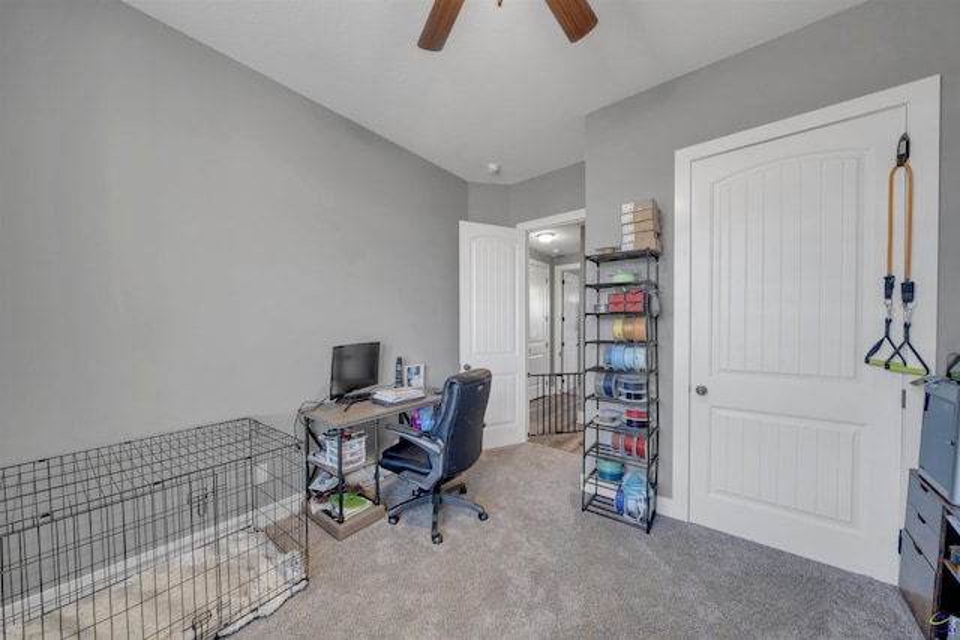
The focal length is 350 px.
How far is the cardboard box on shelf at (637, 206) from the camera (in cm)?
222.1
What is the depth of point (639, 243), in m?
2.164
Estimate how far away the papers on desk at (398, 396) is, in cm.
247.5
